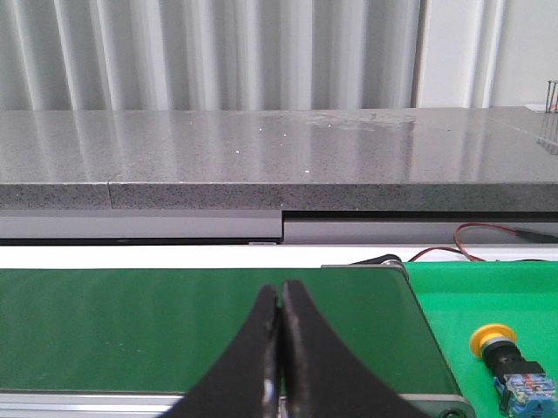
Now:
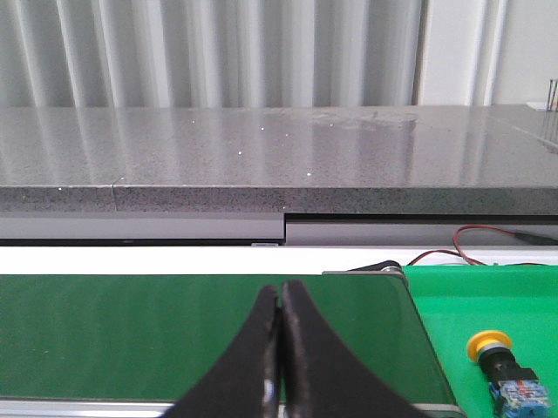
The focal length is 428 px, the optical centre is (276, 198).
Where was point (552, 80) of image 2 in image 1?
[550, 82]
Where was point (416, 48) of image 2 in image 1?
[414, 50]
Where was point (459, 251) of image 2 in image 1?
[460, 248]
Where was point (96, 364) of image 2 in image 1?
[86, 357]
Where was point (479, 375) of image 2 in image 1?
[484, 370]
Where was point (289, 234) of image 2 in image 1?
[288, 233]
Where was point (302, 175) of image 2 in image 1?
[301, 172]
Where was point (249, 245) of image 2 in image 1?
[247, 244]
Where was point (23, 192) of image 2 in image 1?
[17, 190]
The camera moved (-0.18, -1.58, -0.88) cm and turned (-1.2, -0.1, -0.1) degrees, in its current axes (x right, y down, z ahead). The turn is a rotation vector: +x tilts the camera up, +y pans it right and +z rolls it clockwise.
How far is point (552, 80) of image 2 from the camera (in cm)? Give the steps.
In image 1: (550, 82)
Lens distortion: small
With the camera's turn undone = (550, 82) rotated by (1.2, 0.1, 0.1) degrees = (553, 73)
Parallax in y = 73 - 80 = -7 px, too small to triangulate
Depth: about 104.6 cm
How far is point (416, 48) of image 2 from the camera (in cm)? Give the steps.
In image 1: (414, 50)
Lens distortion: small
With the camera's turn undone = (414, 50) rotated by (1.2, 0.1, 0.1) degrees = (416, 40)
Parallax in y = 40 - 48 = -8 px, too small to triangulate
Depth: about 102.3 cm
